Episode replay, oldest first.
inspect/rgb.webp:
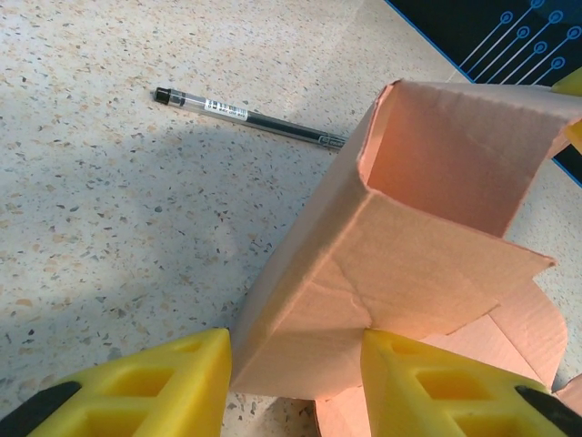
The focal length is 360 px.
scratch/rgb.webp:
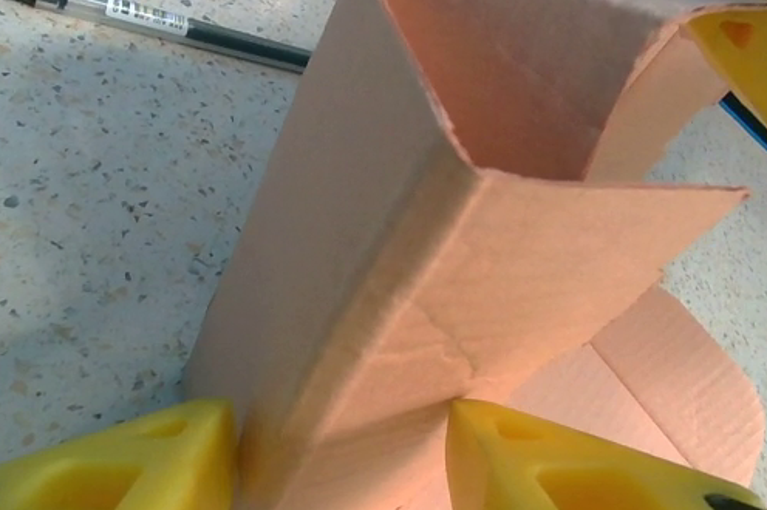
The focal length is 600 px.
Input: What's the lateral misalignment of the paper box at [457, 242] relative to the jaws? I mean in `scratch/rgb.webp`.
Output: 1.1 cm to the right
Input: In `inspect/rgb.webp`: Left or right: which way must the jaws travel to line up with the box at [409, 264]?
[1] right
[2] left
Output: [1] right
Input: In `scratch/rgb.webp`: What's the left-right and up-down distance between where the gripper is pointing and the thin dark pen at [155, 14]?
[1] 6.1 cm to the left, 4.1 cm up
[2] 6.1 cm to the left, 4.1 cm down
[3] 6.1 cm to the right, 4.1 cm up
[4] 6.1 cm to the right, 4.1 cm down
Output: [1] 6.1 cm to the left, 4.1 cm up
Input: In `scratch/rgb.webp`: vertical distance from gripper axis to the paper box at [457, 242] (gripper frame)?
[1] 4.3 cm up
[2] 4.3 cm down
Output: [1] 4.3 cm up
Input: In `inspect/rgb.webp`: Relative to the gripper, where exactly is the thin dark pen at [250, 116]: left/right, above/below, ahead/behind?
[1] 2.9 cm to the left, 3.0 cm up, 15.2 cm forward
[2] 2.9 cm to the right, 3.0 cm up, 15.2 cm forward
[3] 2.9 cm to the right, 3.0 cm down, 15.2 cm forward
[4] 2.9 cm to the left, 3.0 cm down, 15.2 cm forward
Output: [1] 2.9 cm to the left, 3.0 cm up, 15.2 cm forward
